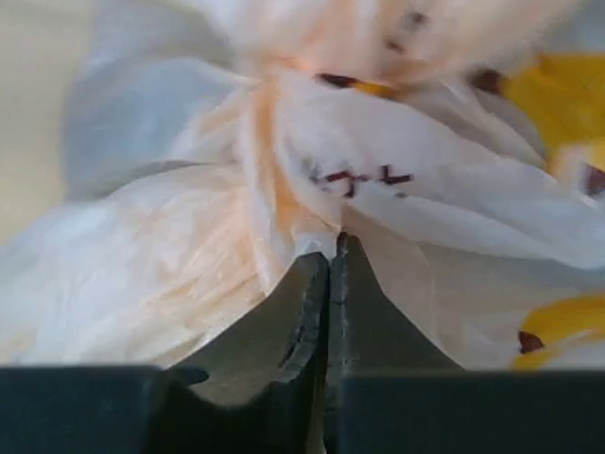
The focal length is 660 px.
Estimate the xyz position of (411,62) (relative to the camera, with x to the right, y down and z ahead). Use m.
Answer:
(0.030, -0.045, 0.175)

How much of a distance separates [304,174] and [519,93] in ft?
0.239

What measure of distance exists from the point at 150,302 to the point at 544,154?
11.5 centimetres

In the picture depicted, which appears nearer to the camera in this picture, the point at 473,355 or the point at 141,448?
the point at 141,448

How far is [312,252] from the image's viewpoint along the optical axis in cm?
13.3

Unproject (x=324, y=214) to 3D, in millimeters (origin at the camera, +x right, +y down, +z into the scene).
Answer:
(5, -3, 155)

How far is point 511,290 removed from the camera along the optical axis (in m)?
0.191

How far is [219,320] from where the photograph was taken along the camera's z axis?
0.561 ft

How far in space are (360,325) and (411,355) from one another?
0.041 ft

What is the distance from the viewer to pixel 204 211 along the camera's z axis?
17.7cm

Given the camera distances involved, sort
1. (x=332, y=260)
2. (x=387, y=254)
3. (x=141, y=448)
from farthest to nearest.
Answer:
(x=387, y=254) → (x=332, y=260) → (x=141, y=448)

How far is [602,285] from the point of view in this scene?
19.2 centimetres

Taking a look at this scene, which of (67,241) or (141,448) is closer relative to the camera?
(141,448)

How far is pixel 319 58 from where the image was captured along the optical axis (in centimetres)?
17.6

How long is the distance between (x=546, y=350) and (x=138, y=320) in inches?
4.52

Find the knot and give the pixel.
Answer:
(269, 91)

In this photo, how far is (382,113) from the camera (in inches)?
6.27

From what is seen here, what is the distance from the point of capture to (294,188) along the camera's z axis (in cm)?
15.7
